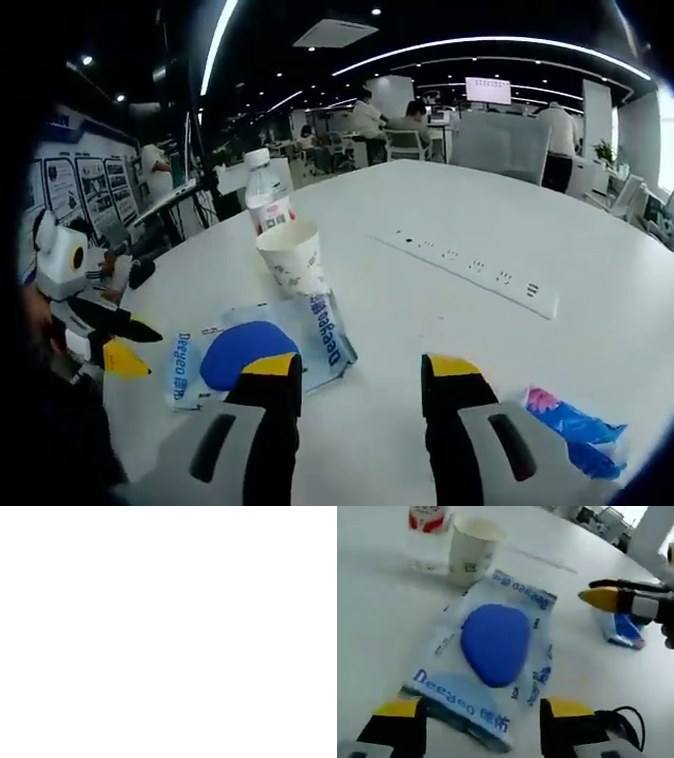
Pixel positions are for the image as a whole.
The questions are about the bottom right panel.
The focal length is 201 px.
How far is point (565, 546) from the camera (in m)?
0.472
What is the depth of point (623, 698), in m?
0.207
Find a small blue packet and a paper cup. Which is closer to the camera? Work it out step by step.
Small blue packet: at (624, 631), depth: about 30.6 cm
Paper cup: at (472, 550), depth: about 24.4 cm
Depths: 24.4 < 30.6
Answer: paper cup
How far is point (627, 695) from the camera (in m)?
0.213
